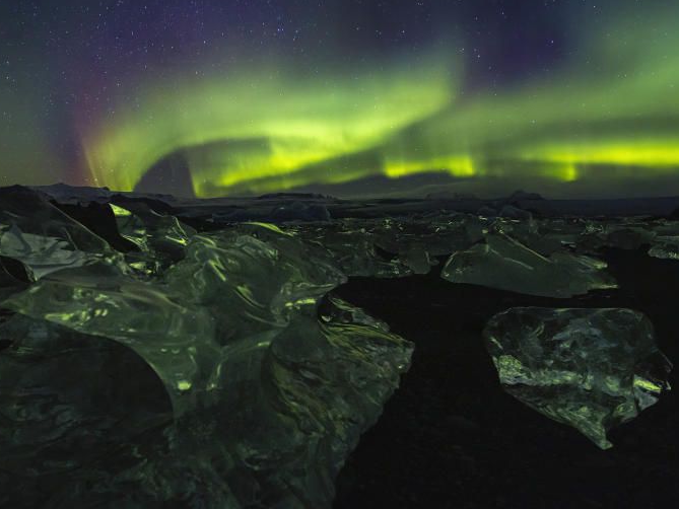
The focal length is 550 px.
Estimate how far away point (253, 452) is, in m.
1.225
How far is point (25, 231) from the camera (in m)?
1.462
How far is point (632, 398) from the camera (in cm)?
164.5
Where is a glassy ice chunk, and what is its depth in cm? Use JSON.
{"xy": [579, 364], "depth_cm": 173.3}
